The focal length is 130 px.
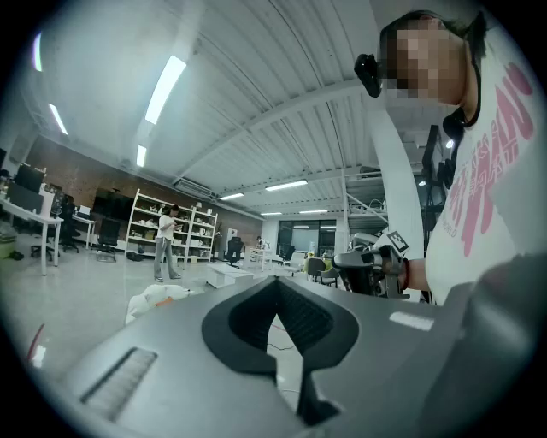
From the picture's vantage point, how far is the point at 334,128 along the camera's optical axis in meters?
1.715

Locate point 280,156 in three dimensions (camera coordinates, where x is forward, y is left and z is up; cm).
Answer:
(259.1, -12.3, 127.3)

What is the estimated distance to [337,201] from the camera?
14.624ft

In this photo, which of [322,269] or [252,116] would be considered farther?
[322,269]

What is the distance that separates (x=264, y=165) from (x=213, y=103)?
176.3cm

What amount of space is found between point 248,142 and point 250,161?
2.020 ft

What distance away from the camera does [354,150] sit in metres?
2.090

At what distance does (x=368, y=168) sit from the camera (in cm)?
127.9

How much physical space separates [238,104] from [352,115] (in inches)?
64.05

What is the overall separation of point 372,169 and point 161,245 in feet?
12.132

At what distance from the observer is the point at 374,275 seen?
0.705ft

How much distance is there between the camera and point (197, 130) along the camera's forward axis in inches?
74.97

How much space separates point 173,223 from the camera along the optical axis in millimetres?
2183

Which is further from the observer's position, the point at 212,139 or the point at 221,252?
the point at 221,252

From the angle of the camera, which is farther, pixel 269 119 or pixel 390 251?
pixel 269 119

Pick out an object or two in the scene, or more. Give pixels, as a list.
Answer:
- seat [158, 298]

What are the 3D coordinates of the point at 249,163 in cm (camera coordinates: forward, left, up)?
(294.7, 62.1, 125.8)

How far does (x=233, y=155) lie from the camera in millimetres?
2646
